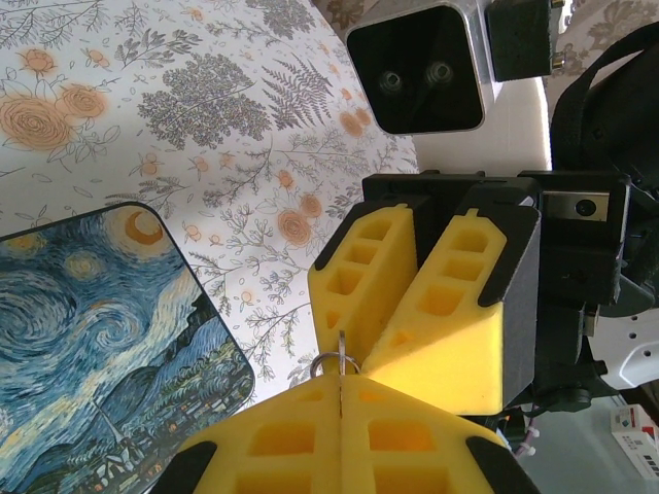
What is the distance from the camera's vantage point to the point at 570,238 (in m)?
0.14

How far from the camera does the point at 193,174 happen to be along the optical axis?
0.35 metres

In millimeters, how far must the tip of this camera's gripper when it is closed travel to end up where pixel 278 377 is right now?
244

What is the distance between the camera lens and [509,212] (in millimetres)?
120

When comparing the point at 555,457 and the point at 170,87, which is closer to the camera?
the point at 170,87

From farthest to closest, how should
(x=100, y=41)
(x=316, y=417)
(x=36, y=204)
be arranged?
(x=100, y=41) > (x=36, y=204) > (x=316, y=417)

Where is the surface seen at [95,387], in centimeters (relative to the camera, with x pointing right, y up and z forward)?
(-10.5, -6.2, 17.6)

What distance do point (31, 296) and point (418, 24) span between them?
18.9cm

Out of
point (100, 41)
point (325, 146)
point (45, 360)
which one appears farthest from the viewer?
point (325, 146)

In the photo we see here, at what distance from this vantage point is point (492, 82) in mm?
127

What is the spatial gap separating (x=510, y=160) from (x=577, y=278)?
4.9 cm

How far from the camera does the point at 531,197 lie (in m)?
0.13

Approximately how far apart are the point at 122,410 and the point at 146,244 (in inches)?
3.31

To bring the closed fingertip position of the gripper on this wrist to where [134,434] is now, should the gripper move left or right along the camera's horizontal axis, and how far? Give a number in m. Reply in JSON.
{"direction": "left", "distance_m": 0.091}

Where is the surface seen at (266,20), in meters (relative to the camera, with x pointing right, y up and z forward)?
(-0.086, 0.294, 0.514)

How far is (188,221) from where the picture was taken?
0.33m

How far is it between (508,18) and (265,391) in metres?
0.28

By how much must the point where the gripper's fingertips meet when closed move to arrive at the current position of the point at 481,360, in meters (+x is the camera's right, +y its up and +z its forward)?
(0.035, 0.006, 0.006)

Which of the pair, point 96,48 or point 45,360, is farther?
point 96,48

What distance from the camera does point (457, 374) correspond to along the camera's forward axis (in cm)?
10.1

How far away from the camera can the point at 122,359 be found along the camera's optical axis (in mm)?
187

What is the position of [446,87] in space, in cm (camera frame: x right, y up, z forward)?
(3.6, 5.1, 12.8)

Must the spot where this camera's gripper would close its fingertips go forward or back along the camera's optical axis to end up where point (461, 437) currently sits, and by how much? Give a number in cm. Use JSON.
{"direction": "back", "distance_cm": 3.0}

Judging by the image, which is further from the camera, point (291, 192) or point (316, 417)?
point (291, 192)

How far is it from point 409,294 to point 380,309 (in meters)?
0.02

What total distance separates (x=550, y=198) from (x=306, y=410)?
0.374 ft

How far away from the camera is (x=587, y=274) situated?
0.14 m
